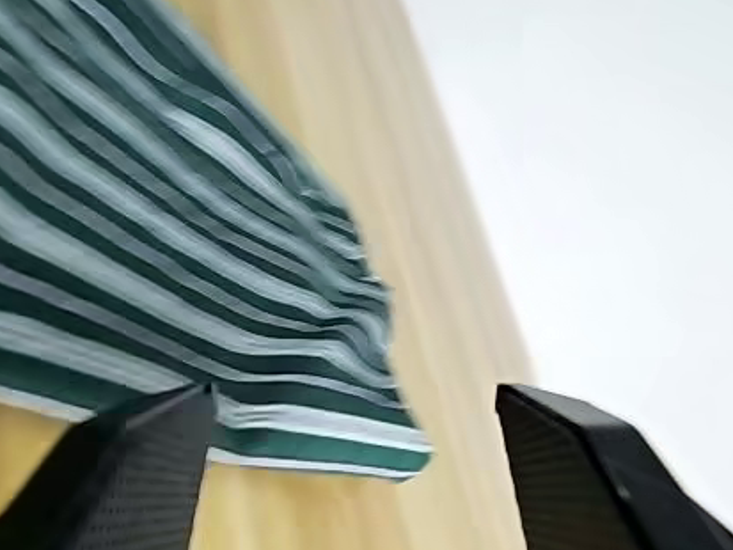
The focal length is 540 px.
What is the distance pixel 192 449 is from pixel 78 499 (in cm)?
3.2

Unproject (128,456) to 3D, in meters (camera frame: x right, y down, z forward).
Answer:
(-0.030, 0.023, 0.063)

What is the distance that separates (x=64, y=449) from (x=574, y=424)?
6.6cm

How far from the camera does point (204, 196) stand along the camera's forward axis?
28.6cm

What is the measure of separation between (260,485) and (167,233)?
12.5 cm

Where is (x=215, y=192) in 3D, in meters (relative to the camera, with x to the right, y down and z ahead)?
(-0.082, -0.045, 0.295)

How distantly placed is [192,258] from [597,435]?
0.217 meters

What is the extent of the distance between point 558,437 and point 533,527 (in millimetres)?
19

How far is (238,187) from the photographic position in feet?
1.024

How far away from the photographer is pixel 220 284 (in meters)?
0.259

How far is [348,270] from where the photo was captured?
1.162 feet

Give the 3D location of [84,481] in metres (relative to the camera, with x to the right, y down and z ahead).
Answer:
(-0.033, 0.024, 0.057)

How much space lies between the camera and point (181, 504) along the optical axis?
3.18 inches

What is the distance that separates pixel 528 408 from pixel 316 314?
0.727 feet

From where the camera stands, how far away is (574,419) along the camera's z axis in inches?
2.89

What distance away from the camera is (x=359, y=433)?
0.252 meters

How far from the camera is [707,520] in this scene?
63 millimetres

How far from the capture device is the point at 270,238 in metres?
0.310
